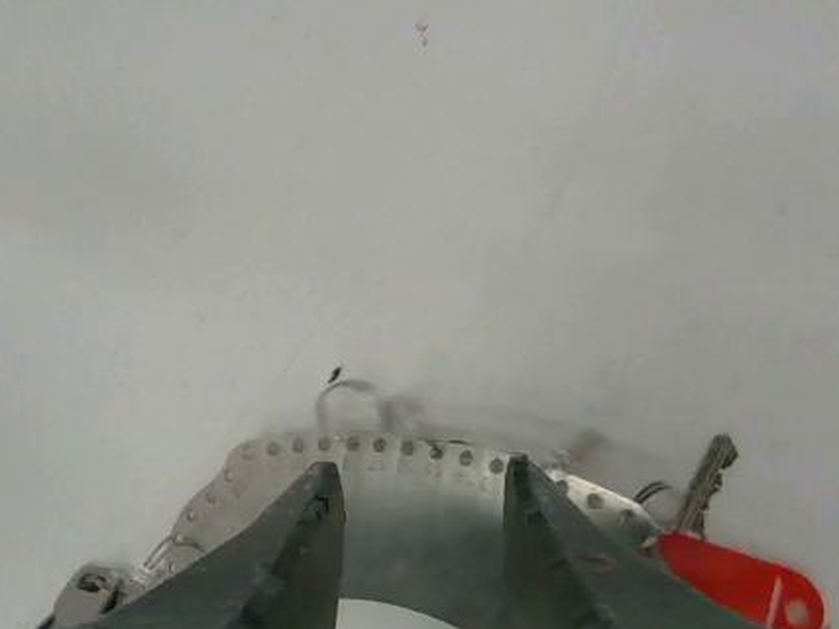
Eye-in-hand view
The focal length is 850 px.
1. In this wrist-cam shot, is the red tag located at [749, 584] on the left or the right side of the fingers?
A: left B: right
B: right
2. What is the remaining forward travel for the fingers to reach the red tag located at [749, 584]?
0.9 cm
